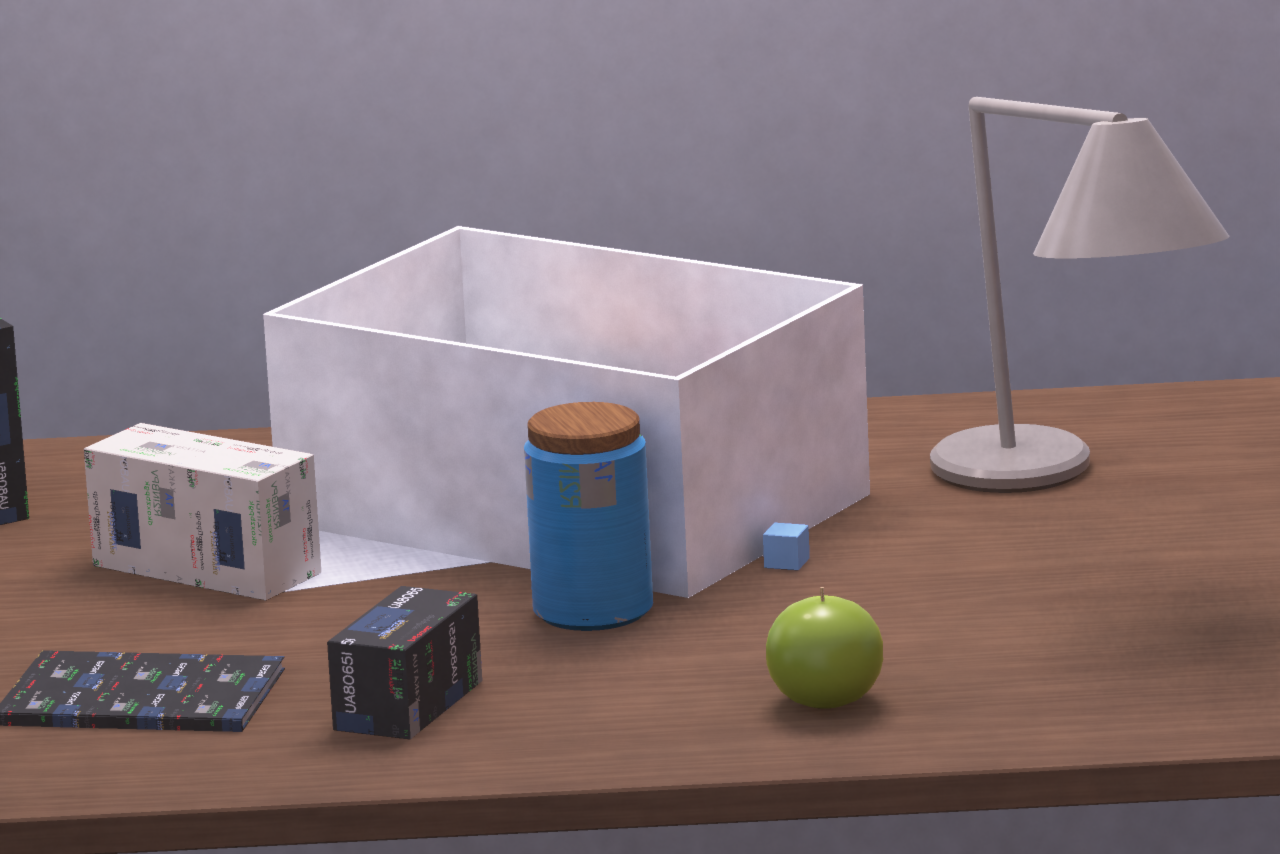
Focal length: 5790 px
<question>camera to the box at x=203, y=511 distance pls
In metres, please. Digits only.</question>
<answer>4.34</answer>
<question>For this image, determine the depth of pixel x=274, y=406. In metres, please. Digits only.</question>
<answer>4.46</answer>
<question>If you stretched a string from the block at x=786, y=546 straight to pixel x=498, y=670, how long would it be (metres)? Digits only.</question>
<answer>0.28</answer>
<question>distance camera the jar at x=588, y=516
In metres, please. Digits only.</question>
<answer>4.20</answer>
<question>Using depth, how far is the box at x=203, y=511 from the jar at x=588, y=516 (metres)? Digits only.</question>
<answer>0.32</answer>
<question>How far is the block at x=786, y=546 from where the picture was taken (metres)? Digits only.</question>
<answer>4.33</answer>
